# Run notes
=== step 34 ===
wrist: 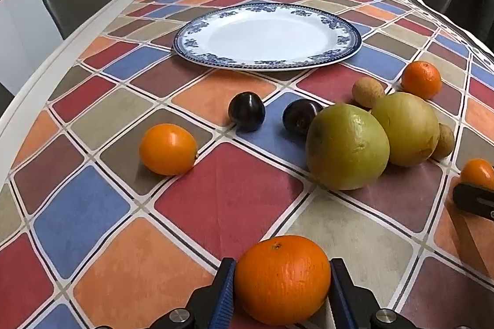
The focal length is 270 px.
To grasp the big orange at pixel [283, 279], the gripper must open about 3.8 centimeters.
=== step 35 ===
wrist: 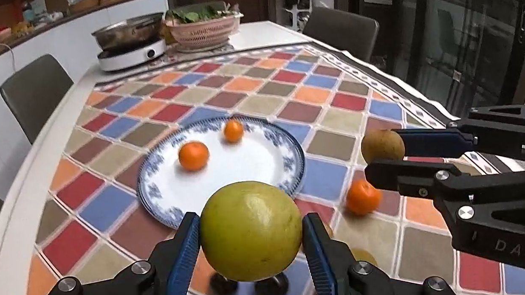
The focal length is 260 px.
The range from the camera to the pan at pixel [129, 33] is 68.1 centimeters.
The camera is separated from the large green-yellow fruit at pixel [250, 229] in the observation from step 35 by 9.3 centimeters.
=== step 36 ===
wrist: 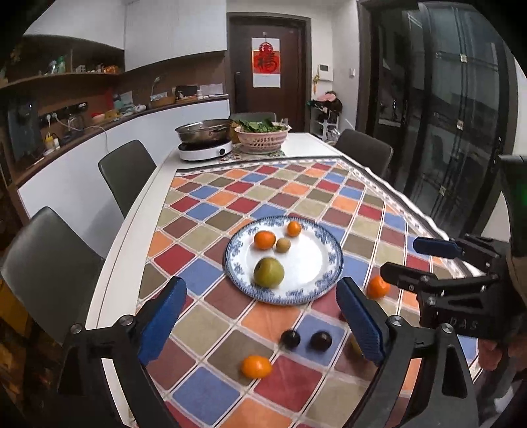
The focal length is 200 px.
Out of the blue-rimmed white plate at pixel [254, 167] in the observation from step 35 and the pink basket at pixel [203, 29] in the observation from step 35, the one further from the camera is the pink basket.
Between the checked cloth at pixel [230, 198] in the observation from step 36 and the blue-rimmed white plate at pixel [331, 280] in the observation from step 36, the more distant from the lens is the checked cloth.
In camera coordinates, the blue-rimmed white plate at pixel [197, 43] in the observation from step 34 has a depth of 25.4 centimeters.
